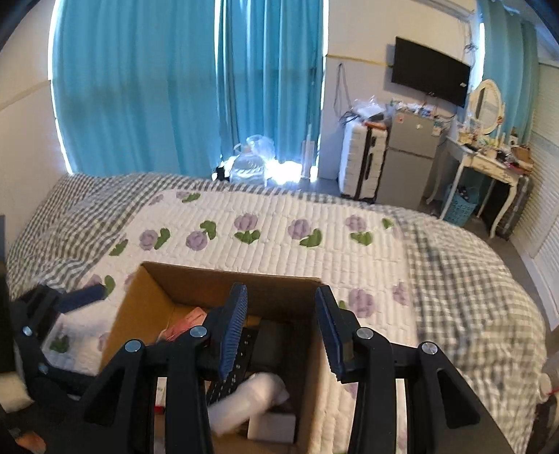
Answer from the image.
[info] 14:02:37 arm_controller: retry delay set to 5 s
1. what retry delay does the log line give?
5 s
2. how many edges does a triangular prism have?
a triangular prism has nine edges.
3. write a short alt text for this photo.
a robot gripper reaches over an open box of assorted items beside a bed in a room with teal curtains.
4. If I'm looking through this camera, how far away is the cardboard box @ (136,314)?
216 mm
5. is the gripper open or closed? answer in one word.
open
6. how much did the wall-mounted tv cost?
can't tell from the photo
